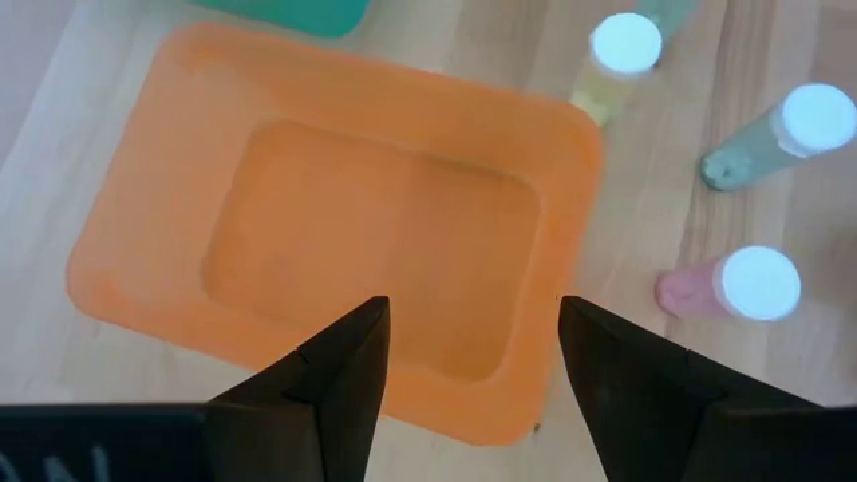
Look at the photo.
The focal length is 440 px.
Operator: Which way, left or right, should the small white-capped bottle located at [626, 42] be dragged across the image to reach the orange bin located at [331, 178]?
Robot: Left
Operator: The orange bin located at [331, 178] stays put; if you carried the pink bottle located at [742, 287] there, would you move it right or left across the image?
Robot: Left
Operator: If the gripper were moved 2 centimetres forward, would its fingertips pass beyond the pink bottle located at [742, 287]?
Robot: Nope
